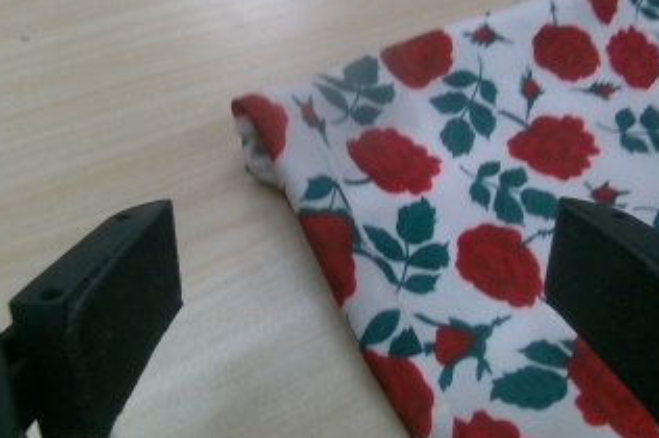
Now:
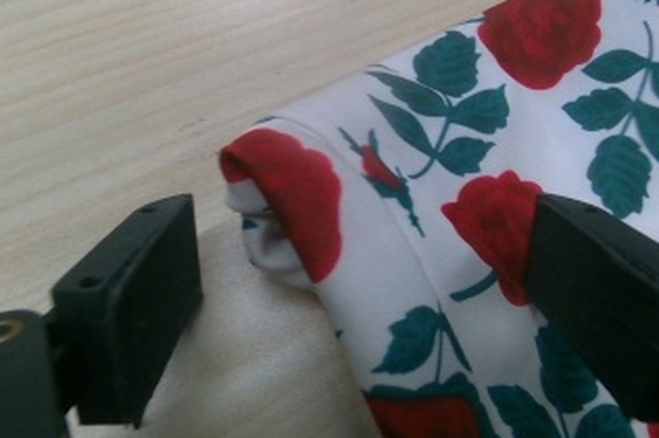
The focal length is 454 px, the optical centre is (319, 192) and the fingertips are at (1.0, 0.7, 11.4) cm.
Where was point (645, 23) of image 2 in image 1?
[478, 57]
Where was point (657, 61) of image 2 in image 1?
[484, 78]
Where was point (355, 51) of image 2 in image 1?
[314, 68]
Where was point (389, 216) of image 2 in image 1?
[314, 135]
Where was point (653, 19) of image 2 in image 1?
[483, 55]
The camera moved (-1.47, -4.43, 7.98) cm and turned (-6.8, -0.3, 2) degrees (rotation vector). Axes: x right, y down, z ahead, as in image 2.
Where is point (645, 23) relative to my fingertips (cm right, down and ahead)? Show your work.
In image 1: (478, 57)
Lens distortion: small
Without the rotation = (478, 57) rotated by (6.8, 0.3, -2) degrees = (482, -10)
Shift in x = 482 − 645 = -163 px
Pixels from centre = 482 − 319 = 163 px
Depth = (focal length × move right − pixels from centre × move ahead) / shift = (454 × (-1.47) − 163 × 7.98) / (-163) = (-667.38 − 1300.74) / (-163) = -1968.12 / (-163) = 12.1 cm
Right of the camera = (x − centre x) × depth / focal length = (645 − 319) × 12.1 / 454 = 8.7 cm
Down from the camera = (y − centre y) × depth / focal length = (23 − 192) × 12.1 / 454 = -4.5 cm
Offset = (right, down, depth) − fingertips = (8.7, -4.5, 12.1) − (1.0, 0.7, 11.4) = (7.7, -5.2, 0.7) cm
Would the fingertips close on that exact spot? no
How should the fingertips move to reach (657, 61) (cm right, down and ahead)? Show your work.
In image 1: (484, 78)
Lens distortion: small
Without the rotation = (484, 78) rotated by (6.8, 0.3, -2) degrees = (488, 12)
Shift in x = 488 − 657 = -169 px
Pixels from centre = 488 − 319 = 169 px
Depth = (focal length × move right − pixels from centre × move ahead) / shift = (454 × (-1.47) − 169 × 7.98) / (-169) = (-667.38 − 1348.62) / (-169) = -2016 / (-169) = 11.9 cm
Right of the camera = (x − centre x) × depth / focal length = (657 − 319) × 11.9 / 454 = 8.9 cm
Down from the camera = (y − centre y) × depth / focal length = (61 − 192) × 11.9 / 454 = -3.4 cm
Offset = (right, down, depth) − fingertips = (8.9, -3.4, 11.9) − (1.0, 0.7, 11.4) = (7.9, -4.1, 0.5) cm
Would the fingertips close on that exact spot? no
